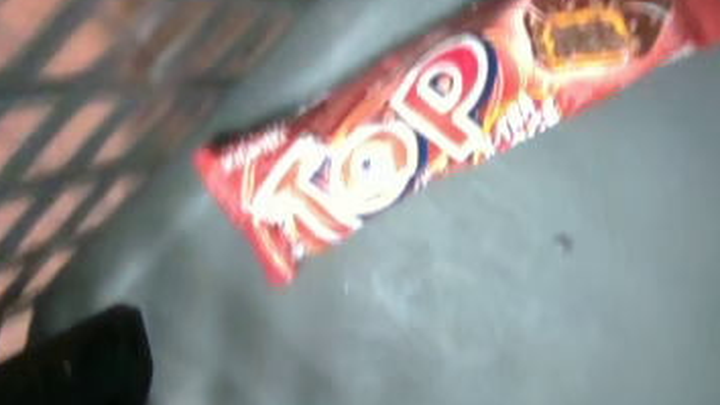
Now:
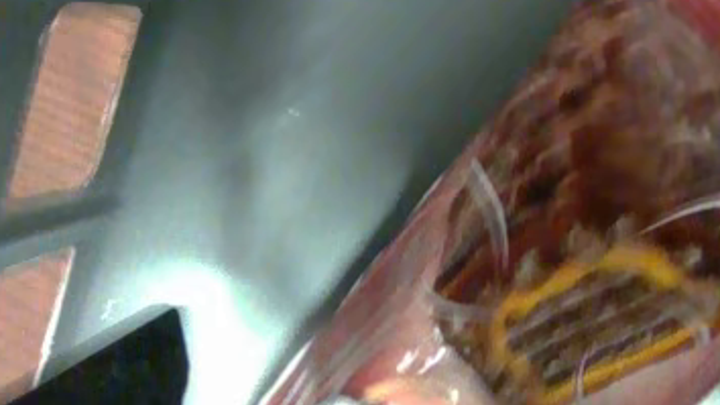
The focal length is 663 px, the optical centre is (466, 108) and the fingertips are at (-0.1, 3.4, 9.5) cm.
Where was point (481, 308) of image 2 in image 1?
[545, 15]
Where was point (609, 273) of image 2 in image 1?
[601, 20]
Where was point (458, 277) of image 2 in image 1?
out of view
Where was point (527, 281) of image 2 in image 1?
[569, 10]
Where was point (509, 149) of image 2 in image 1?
out of view
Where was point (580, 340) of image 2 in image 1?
[577, 43]
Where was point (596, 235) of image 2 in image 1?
[602, 0]
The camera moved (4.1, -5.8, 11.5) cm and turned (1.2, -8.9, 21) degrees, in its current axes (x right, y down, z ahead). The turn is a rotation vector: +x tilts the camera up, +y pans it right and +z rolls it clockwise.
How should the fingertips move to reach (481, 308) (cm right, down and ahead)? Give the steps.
In image 1: (545, 15)
Lens distortion: small
Corrected for the turn = (545, 15) rotated by (-1.2, 8.9, -21) degrees = (612, -15)
Disparity in y = -15 - 308 = -323 px
Pixels from centre = -15 - 108 = -123 px
Depth = (focal length × move down - pixels from centre × move ahead) / disparity = (663 × (-5.8) - (-123) × 11.5) / (-323) = (-3845.4 - (-1414.5)) / (-323) = -2430.9 / (-323) = 7.5 cm
Right of the camera = (x - centre x) × depth / focal length = (481 - 466) × 7.5 / 663 = 0.2 cm
Down from the camera = (y - centre y) × depth / focal length = (308 - 108) × 7.5 / 663 = 2.3 cm
Offset = (right, down, depth) - fingertips = (0.2, 2.3, 7.5) - (-0.1, 3.4, 9.5) = (0.3, -1.1, -2.0) cm
Between the fingers? no
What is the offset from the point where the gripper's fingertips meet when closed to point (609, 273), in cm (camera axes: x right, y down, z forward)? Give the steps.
In image 1: (601, 20)
Lens distortion: small
Corrected for the turn = (601, 20) rotated by (-1.2, 8.9, -21) degrees = (669, -33)
Disparity in y = -33 - 273 = -306 px
Pixels from centre = -33 - 108 = -141 px
Depth = (focal length × move down - pixels from centre × move ahead) / disparity = (663 × (-5.8) - (-141) × 11.5) / (-306) = (-3845.4 - (-1621.5)) / (-306) = -2223.9 / (-306) = 7.3 cm
Right of the camera = (x - centre x) × depth / focal length = (609 - 466) × 7.3 / 663 = 1.6 cm
Down from the camera = (y - centre y) × depth / focal length = (273 - 108) × 7.3 / 663 = 1.8 cm
Offset = (right, down, depth) - fingertips = (1.6, 1.8, 7.3) - (-0.1, 3.4, 9.5) = (1.7, -1.6, -2.2) cm
Between the fingers? no
